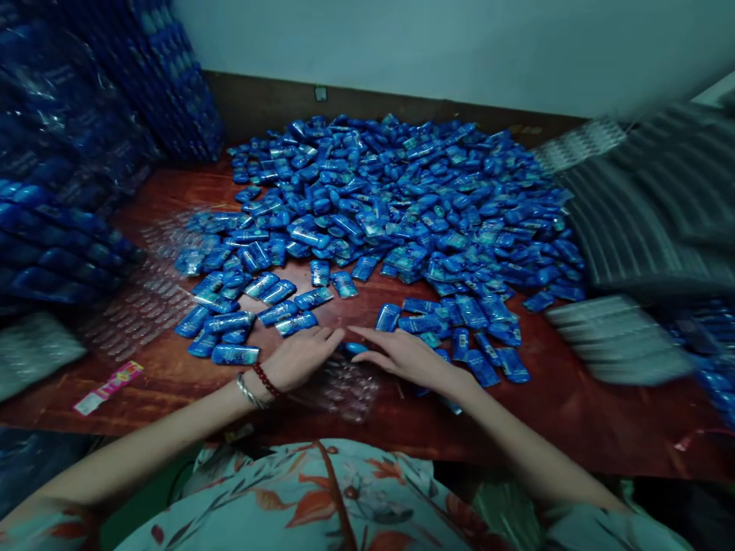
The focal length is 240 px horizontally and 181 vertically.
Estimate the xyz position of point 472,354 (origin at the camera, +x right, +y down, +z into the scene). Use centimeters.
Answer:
(17.4, 17.9, 44.5)

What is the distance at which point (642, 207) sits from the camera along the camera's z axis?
494 millimetres

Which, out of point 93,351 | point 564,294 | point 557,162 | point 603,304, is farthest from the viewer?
point 557,162

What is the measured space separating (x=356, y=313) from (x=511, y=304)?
1.055ft

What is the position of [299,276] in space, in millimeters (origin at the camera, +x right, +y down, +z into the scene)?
(-136, 2, 465)

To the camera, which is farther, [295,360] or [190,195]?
[190,195]

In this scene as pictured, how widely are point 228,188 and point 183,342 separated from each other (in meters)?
0.476

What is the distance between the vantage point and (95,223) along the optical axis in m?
0.304

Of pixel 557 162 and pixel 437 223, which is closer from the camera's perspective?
pixel 437 223

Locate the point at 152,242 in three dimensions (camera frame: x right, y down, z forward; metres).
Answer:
(-0.440, -0.091, 0.435)

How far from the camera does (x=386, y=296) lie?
0.479 metres

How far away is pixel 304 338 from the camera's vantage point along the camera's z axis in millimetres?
309

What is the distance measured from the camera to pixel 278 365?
28.0cm

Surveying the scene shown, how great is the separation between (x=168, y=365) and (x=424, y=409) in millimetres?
414

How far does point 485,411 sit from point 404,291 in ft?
0.875

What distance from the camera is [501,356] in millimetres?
452

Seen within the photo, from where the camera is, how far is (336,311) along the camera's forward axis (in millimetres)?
447

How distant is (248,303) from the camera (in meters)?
0.421

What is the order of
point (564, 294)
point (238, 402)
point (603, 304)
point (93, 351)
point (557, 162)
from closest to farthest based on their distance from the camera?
point (238, 402)
point (93, 351)
point (603, 304)
point (564, 294)
point (557, 162)

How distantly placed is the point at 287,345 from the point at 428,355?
0.175m

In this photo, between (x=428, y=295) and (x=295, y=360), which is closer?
(x=295, y=360)

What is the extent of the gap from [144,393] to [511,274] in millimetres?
695

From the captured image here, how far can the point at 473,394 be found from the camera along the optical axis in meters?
0.292
